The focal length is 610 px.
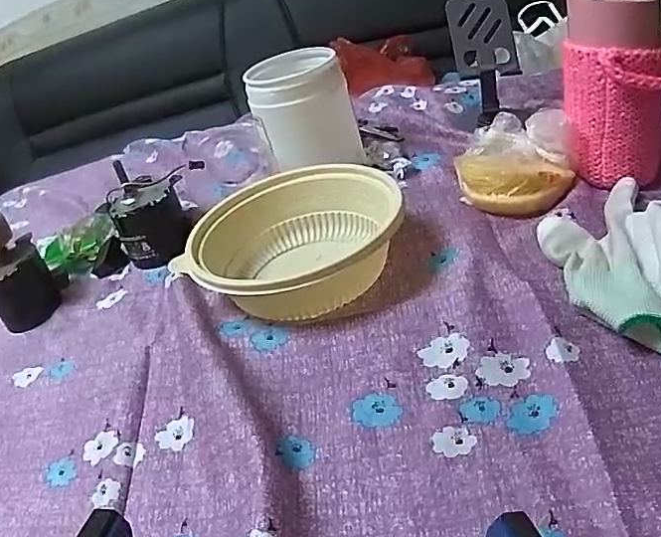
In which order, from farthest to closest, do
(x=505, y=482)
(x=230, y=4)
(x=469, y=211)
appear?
(x=230, y=4), (x=469, y=211), (x=505, y=482)

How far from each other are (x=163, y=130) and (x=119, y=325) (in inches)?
46.15

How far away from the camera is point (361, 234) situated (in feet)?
1.452

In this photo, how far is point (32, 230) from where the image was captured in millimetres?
643

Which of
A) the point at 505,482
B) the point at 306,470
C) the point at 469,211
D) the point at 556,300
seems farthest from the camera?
the point at 469,211

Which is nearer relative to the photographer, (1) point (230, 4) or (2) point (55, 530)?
(2) point (55, 530)

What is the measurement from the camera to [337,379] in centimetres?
33.4

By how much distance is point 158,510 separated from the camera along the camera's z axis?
0.925 ft

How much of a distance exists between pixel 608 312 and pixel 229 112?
4.324 ft

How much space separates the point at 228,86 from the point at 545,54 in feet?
2.506

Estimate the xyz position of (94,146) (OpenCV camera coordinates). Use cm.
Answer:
(-62.3, -34.1, 153.4)

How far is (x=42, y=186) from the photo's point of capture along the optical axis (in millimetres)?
771

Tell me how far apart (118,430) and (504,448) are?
216 millimetres

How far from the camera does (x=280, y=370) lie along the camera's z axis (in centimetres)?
34.7

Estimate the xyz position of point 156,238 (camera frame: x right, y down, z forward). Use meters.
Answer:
(-0.140, -0.026, 0.480)

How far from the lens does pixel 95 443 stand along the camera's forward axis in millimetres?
332

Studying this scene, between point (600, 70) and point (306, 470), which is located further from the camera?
point (600, 70)

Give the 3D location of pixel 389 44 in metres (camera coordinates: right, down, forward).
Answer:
(0.130, -0.497, 1.282)

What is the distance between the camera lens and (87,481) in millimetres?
309

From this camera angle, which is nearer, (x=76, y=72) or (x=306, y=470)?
(x=306, y=470)

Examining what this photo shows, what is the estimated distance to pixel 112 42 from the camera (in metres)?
1.509

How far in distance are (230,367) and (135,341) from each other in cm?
9.2

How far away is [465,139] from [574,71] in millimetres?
151
